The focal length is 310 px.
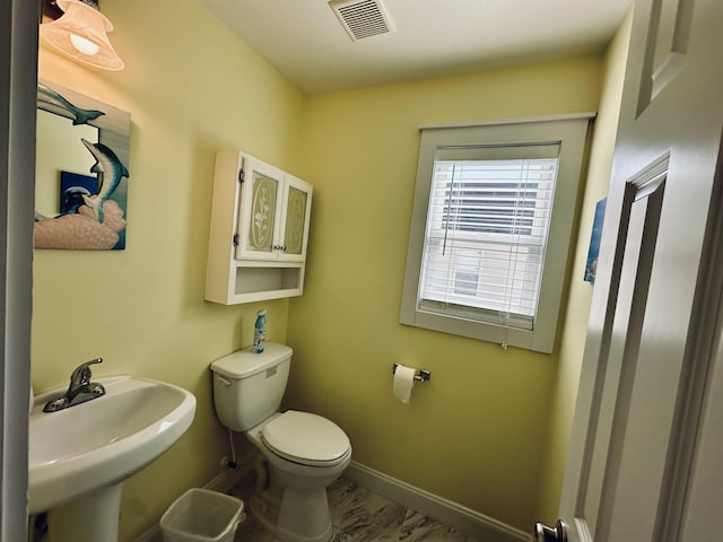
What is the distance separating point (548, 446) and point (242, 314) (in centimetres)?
165

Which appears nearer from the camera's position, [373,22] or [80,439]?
[80,439]

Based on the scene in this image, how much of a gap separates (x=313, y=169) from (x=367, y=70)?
0.64 meters

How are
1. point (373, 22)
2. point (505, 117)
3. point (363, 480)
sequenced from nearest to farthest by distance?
point (373, 22), point (505, 117), point (363, 480)

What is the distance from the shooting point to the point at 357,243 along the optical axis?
1.88m

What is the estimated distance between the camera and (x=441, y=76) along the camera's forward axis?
165cm

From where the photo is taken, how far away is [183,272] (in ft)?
4.64

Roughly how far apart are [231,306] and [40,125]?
3.31 ft

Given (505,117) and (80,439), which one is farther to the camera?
(505,117)

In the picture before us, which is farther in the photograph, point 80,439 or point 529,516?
point 529,516

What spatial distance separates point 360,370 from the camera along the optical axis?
1.88 metres

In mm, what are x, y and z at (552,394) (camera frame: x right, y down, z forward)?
(891, 576, 1451)

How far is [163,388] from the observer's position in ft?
4.00

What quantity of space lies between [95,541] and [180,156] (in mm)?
1399

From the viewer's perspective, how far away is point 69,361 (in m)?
1.08

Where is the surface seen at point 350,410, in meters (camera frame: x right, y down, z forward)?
(-0.07, 0.86, 1.92)

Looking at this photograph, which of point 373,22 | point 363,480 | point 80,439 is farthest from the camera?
point 363,480

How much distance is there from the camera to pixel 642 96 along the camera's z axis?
55 cm

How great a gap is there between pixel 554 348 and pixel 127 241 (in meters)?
1.88

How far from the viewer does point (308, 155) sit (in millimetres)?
2004

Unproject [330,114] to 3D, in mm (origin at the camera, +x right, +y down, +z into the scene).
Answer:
(-193, -972, 1938)

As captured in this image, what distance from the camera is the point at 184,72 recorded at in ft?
4.30

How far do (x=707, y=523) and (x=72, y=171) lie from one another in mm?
1529
